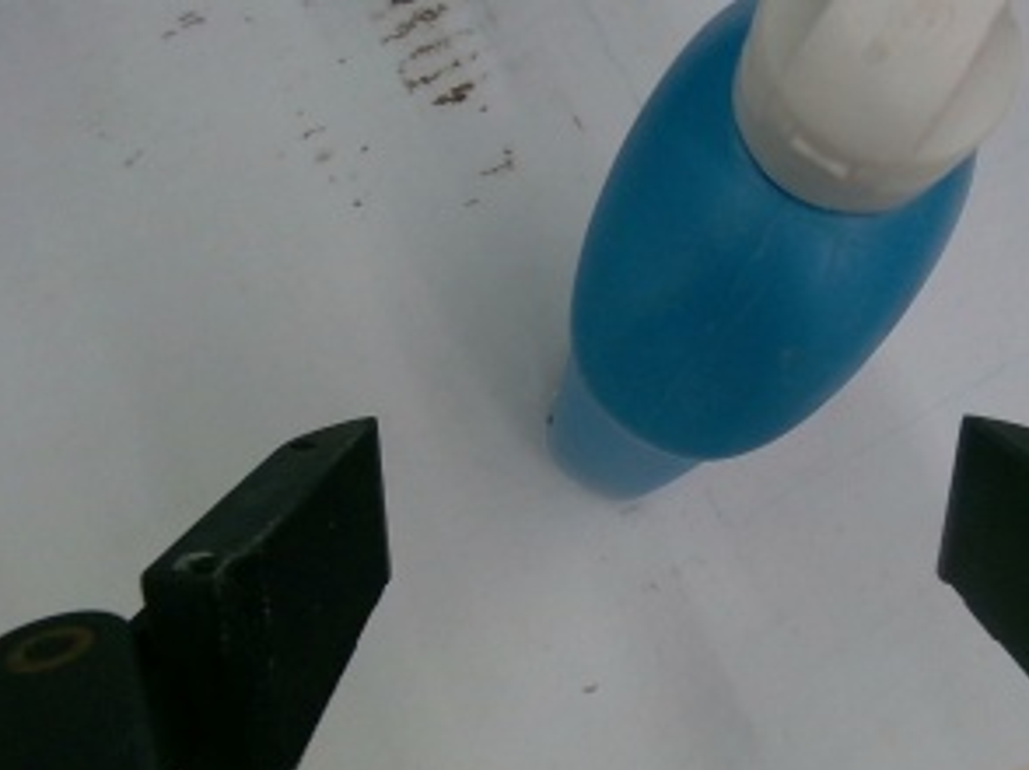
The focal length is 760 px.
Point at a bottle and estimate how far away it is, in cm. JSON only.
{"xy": [782, 197], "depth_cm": 10.0}
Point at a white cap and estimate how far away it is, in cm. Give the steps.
Pixel: (876, 82)
Opposite edges: (736, 106), (1006, 106)
Size in pixels = 1006 - 736 = 270 px
Actual size: about 3.1 cm
Distance = focal length * actual size / size in pixels = 760 * 3.1 / 270 = 8.7 cm
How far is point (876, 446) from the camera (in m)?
0.276
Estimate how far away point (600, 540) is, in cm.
26.4
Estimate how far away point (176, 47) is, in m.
0.281
